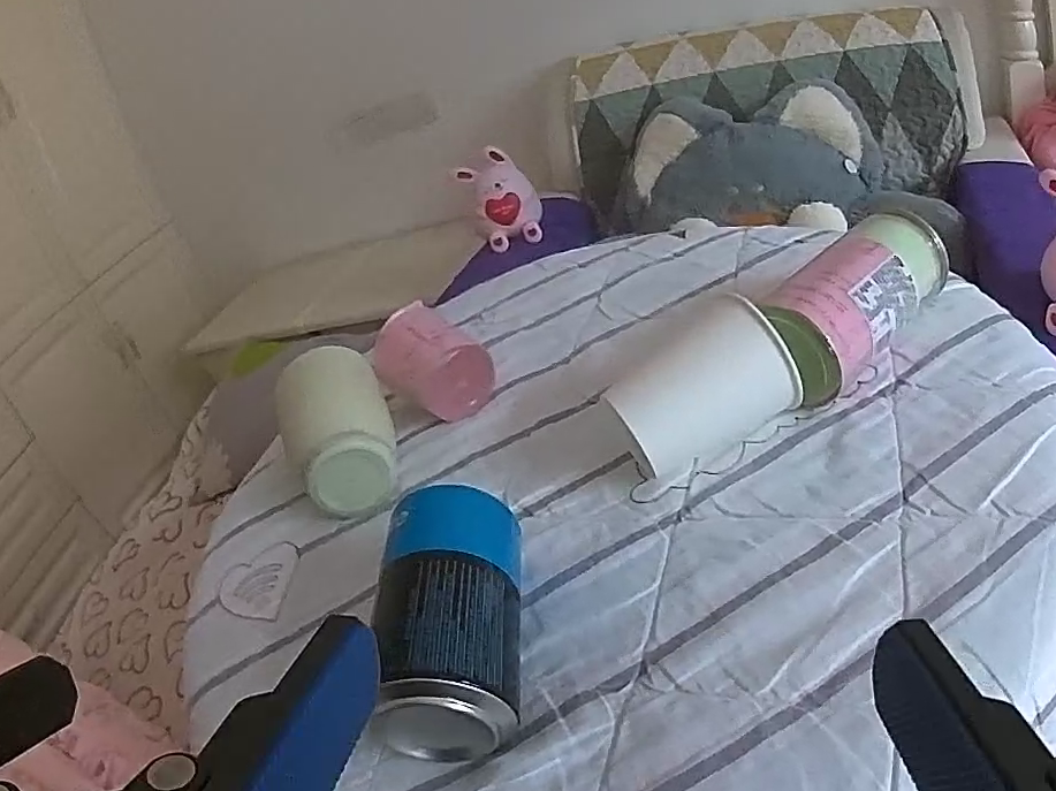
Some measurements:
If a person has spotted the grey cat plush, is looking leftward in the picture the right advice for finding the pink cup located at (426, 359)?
yes
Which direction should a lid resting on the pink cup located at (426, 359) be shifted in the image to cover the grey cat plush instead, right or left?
right
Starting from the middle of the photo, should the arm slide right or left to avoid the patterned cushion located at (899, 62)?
left
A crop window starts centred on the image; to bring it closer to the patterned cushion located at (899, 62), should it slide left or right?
right
